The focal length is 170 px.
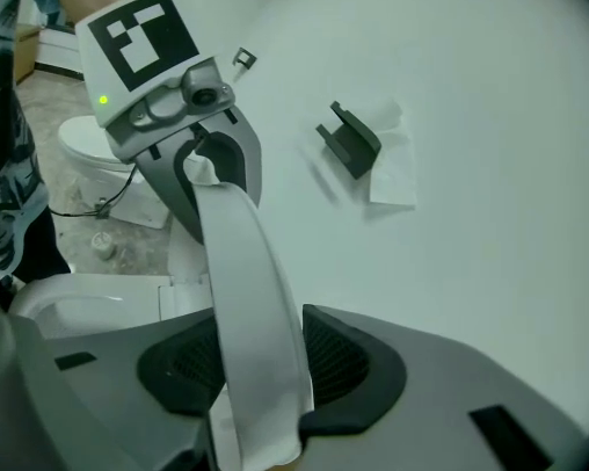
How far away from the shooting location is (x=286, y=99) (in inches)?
24.71

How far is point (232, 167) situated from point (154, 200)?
0.92 meters

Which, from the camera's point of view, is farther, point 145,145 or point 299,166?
point 299,166

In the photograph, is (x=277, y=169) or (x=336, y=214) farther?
(x=277, y=169)

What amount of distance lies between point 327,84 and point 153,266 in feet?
3.96

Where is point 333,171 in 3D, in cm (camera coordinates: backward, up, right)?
(-48.7, 18.5, 11.5)

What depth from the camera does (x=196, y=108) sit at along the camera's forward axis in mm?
100

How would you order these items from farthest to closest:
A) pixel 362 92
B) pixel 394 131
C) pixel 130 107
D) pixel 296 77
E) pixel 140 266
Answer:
pixel 140 266, pixel 296 77, pixel 362 92, pixel 394 131, pixel 130 107

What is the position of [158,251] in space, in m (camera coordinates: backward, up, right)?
(-0.857, -0.107, -0.794)

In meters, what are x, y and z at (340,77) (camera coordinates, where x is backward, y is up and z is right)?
(-0.475, 0.548, 0.177)

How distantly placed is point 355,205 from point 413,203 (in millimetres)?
140

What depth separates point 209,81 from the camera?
8.5 centimetres

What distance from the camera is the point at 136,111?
0.251ft

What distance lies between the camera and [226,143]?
13.5 cm

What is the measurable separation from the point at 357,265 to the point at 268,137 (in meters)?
0.61

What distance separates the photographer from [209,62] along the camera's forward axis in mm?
81

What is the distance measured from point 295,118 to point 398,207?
49.5 centimetres

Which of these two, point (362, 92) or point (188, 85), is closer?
point (188, 85)

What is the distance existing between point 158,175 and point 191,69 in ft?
0.27

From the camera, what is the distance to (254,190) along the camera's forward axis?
15.5 cm

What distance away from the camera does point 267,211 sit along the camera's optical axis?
635mm

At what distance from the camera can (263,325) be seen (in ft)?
0.28

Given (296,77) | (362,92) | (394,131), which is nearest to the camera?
(394,131)
